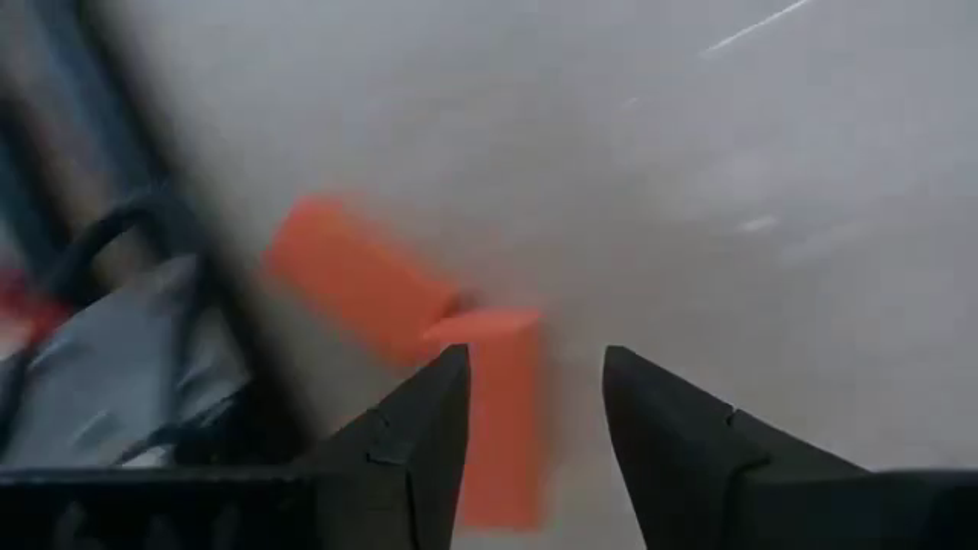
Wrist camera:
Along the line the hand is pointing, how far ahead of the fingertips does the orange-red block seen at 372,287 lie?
Approximately 5.4 cm.
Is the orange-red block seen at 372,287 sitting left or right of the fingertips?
Left.
